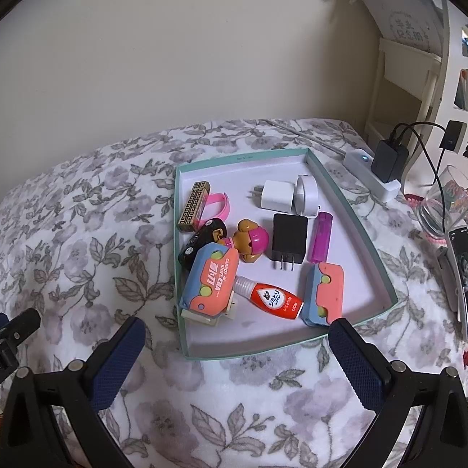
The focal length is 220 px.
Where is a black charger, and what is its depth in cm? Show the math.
Pixel: (289, 239)
Edge pixels: (285, 269), (291, 214)
Size in pixels = sqrt((291 - 285)^2 + (269 - 214)^2) = 55 px
Real size ≈ 6.5 cm
Depth = focal length * real size / size in pixels = 220 * 6.5 / 55 = 26.0 cm
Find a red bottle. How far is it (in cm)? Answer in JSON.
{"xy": [273, 297], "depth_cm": 21.4}
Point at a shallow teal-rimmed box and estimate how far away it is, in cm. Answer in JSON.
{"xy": [354, 243], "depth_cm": 26.3}
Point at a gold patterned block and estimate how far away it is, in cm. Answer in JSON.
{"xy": [193, 207], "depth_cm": 26.8}
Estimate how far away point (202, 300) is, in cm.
19.0
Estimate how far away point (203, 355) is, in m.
0.208
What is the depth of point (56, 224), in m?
0.338
